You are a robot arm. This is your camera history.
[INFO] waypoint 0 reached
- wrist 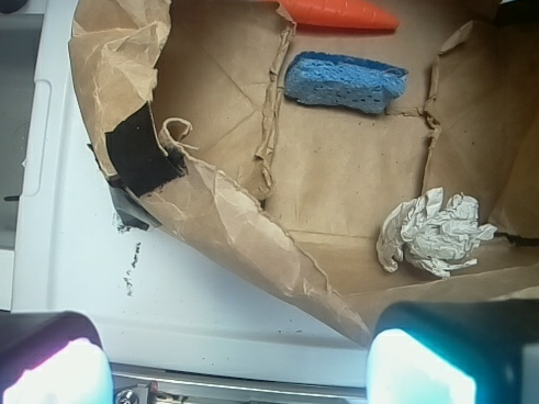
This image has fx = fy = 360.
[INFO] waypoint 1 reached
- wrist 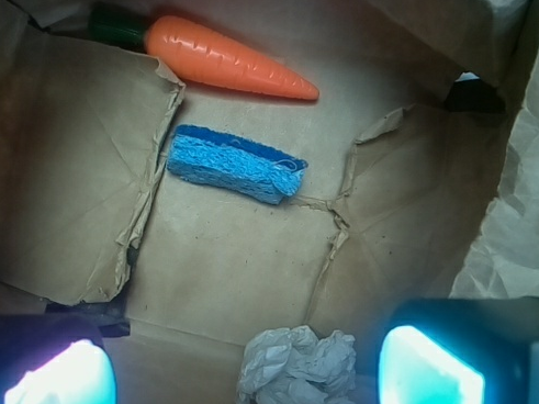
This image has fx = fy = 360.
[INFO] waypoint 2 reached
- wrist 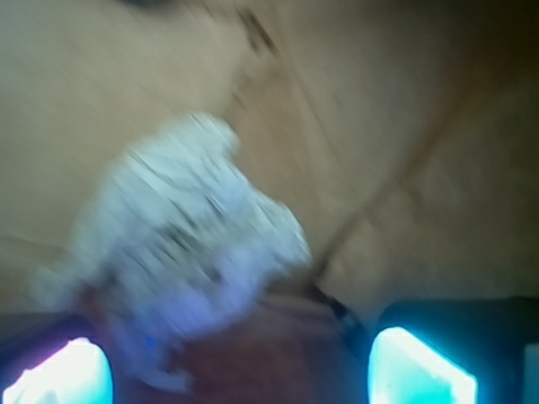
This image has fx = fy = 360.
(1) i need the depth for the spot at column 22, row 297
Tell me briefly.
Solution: Roughly 0.102 metres.
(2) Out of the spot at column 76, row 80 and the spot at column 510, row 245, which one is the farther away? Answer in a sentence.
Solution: The more distant is the spot at column 510, row 245.
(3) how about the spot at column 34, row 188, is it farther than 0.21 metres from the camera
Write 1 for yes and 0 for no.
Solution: 0
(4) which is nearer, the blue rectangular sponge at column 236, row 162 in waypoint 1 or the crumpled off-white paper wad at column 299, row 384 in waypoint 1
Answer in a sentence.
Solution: The nearer one is the crumpled off-white paper wad.
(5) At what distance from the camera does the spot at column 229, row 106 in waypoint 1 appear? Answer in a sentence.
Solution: Its depth is about 0.205 metres.
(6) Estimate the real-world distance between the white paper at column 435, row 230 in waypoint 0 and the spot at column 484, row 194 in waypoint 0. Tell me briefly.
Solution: About 0.085 metres.
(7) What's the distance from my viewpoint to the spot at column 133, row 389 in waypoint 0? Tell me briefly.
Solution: Somewhere near 0.227 metres.
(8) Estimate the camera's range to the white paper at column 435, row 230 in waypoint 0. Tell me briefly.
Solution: Close to 0.190 metres.
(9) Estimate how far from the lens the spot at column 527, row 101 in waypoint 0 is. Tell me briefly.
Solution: Looks like 0.241 metres.
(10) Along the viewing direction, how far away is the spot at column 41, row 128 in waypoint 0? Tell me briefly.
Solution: Roughly 0.241 metres.
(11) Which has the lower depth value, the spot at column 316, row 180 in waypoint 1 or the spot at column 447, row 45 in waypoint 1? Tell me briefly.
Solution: the spot at column 447, row 45 in waypoint 1
